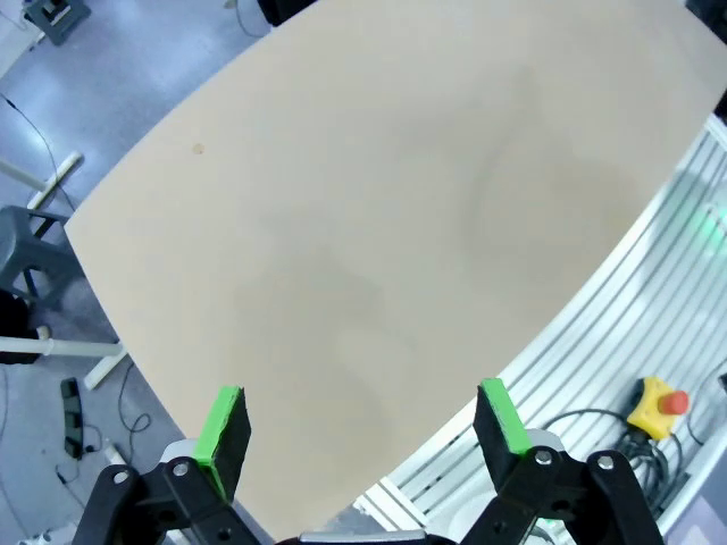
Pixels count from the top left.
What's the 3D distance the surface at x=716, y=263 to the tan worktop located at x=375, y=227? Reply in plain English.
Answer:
Approximately 65.4 centimeters.
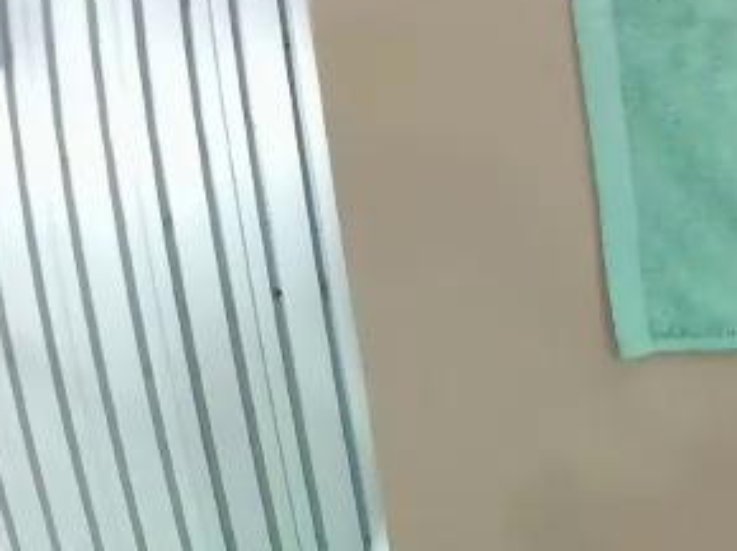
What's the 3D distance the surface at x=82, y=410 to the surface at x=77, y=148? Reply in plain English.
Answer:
Approximately 16.7 centimeters.
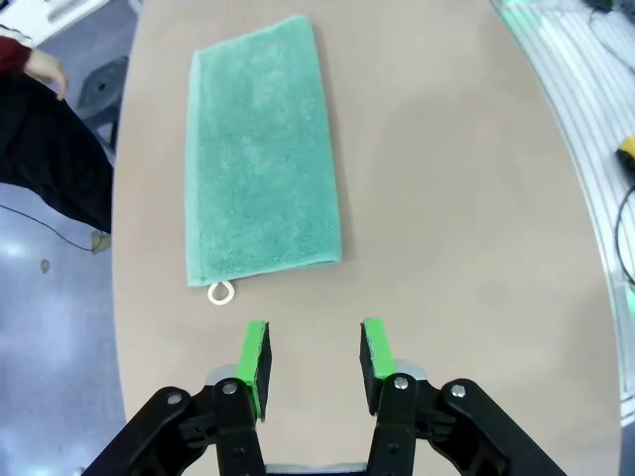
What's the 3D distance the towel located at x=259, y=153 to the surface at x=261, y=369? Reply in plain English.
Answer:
Approximately 33.3 centimeters.
